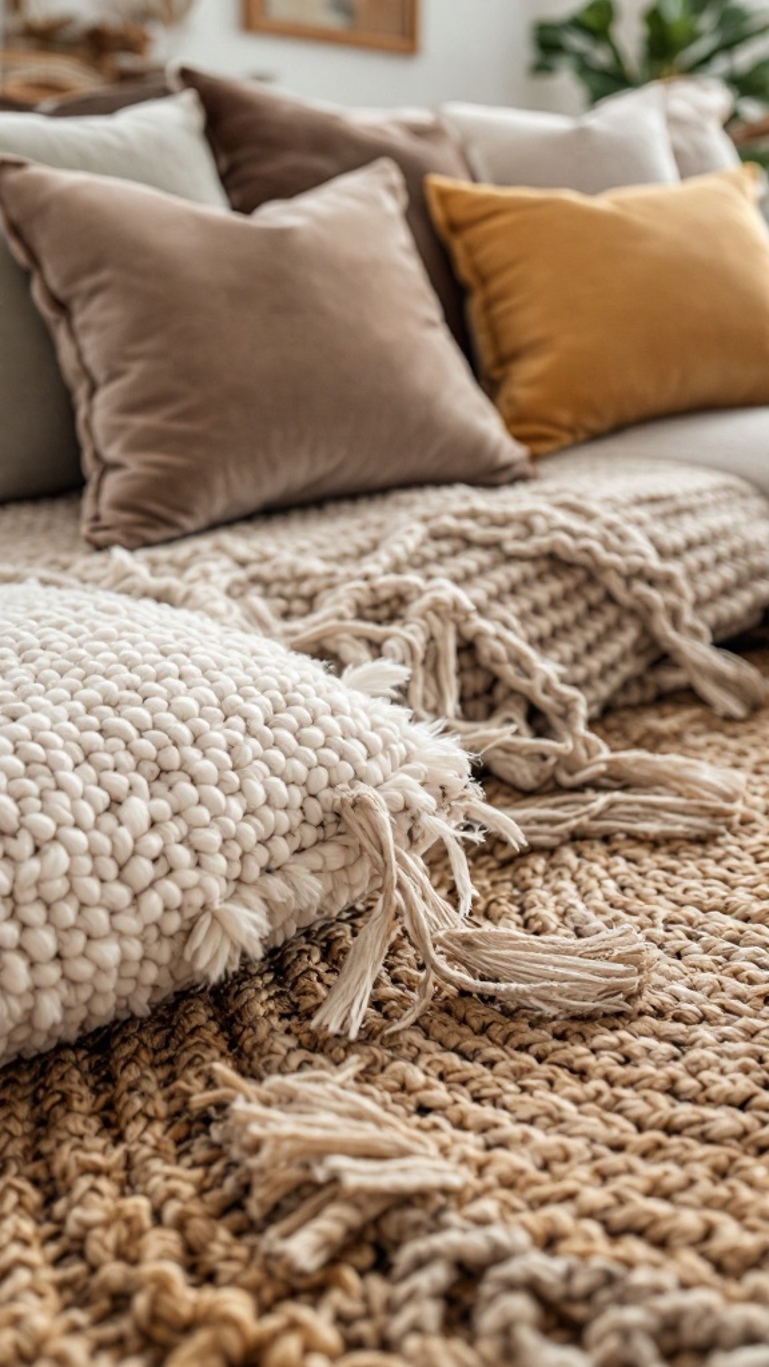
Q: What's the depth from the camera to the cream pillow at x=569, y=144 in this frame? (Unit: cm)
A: It's roughly 236.8 centimeters from the lens.
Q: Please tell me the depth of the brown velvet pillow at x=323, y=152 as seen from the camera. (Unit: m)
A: Estimated at 2.133 meters.
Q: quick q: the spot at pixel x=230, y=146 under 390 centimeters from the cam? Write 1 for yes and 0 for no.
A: 1
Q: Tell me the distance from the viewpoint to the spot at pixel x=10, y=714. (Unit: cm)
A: Approximately 133.0 centimeters.
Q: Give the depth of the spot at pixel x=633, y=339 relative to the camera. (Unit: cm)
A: Roughly 213.9 centimeters.
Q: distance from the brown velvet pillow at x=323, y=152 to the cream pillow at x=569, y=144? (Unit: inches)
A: 16.0 inches or so.
